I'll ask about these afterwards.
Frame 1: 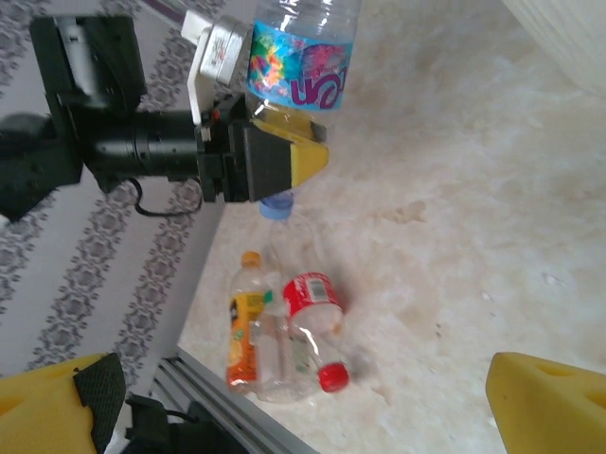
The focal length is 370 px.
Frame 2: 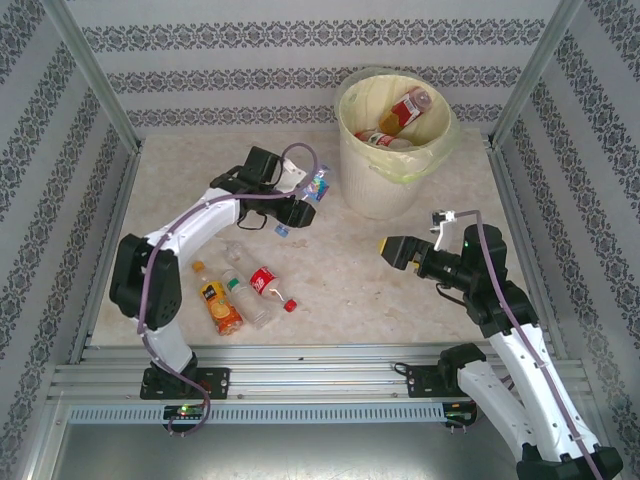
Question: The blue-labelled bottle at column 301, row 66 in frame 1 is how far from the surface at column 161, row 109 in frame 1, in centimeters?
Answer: 66.3 centimeters

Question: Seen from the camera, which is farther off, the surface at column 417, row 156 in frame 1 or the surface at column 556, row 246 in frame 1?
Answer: the surface at column 417, row 156 in frame 1

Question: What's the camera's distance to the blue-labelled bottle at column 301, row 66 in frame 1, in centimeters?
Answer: 25.0 centimeters

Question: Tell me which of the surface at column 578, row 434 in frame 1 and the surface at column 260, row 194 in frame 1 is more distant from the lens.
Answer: the surface at column 260, row 194 in frame 1

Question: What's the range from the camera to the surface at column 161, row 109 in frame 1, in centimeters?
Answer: 81.5 centimeters

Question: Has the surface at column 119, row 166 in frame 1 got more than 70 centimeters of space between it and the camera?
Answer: no

